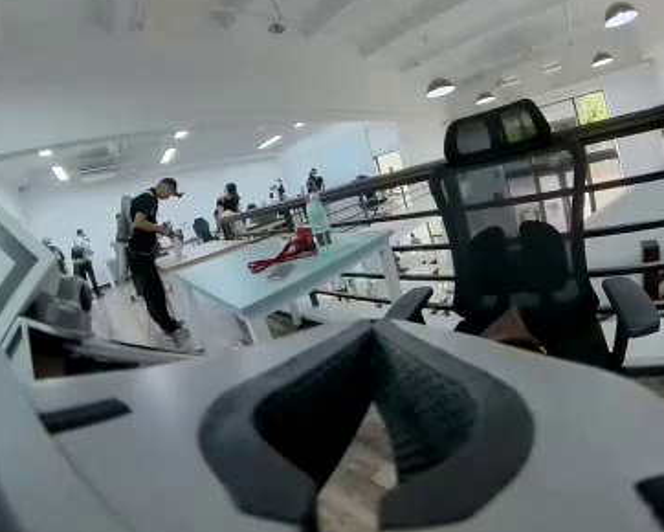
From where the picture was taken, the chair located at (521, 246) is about 0.7 m away.
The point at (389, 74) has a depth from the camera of 4.5 m.
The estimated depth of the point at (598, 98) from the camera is 3.2 m.
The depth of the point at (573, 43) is 2.7 m.
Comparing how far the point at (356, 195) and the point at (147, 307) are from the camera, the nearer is the point at (356, 195).
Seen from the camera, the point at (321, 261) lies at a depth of 1.1 m.
